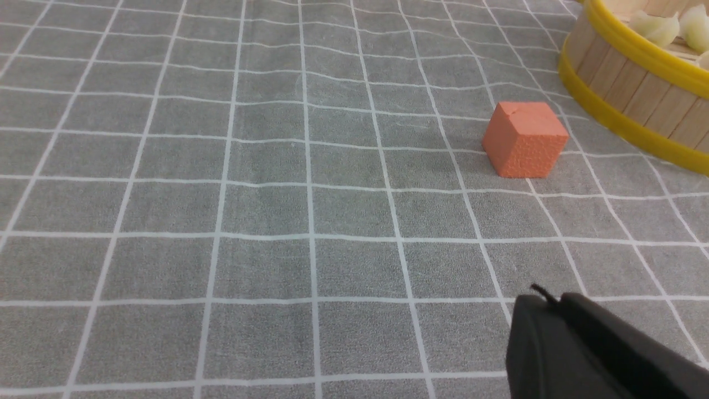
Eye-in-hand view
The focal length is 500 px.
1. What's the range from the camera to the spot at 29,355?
19.8 centimeters
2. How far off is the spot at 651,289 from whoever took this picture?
27.8 centimeters
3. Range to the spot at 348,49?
41.9 centimeters
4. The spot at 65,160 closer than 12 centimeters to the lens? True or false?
false
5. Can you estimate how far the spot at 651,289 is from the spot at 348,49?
28.3 centimeters
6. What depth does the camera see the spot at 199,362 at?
20.7 centimeters
